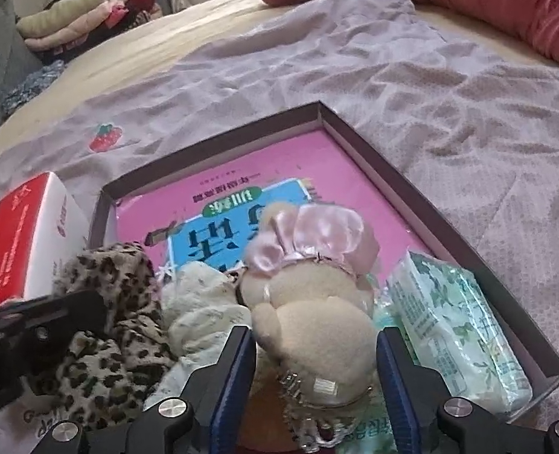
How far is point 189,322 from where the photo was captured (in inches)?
5.74

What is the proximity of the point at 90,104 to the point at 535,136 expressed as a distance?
685 mm

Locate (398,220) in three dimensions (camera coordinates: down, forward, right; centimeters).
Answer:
(-0.4, 24.0, 7.9)

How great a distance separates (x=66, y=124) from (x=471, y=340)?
27.22 inches

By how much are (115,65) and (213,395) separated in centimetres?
108.4

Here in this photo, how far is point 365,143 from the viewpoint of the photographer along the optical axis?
0.27 m

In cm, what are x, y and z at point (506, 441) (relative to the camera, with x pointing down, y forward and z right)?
(4.7, 6.0, 4.8)

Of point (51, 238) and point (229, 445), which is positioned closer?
point (229, 445)

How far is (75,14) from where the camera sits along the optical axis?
4.723ft

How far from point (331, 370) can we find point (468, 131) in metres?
0.26

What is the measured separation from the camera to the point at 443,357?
0.399ft

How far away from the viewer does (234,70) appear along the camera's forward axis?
0.53m

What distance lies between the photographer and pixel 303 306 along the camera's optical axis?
0.13 metres

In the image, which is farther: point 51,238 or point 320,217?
point 51,238

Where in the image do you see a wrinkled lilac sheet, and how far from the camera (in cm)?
(536, 163), 23.8 cm

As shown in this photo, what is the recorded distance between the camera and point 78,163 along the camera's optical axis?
436mm

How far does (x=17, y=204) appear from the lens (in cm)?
25.4

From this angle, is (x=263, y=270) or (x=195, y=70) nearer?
(x=263, y=270)
